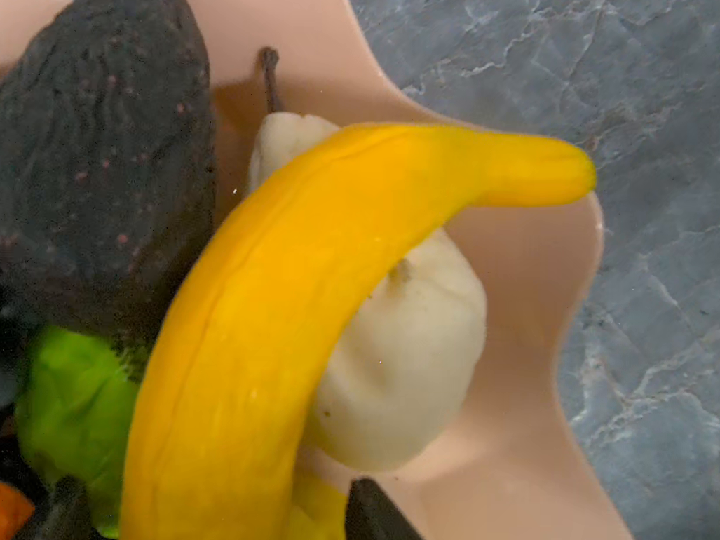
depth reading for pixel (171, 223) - 0.084 m
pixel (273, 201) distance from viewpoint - 0.080 m
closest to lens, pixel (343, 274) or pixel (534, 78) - pixel (343, 274)
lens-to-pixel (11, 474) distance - 0.104 m
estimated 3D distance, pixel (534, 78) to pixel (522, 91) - 0.007 m
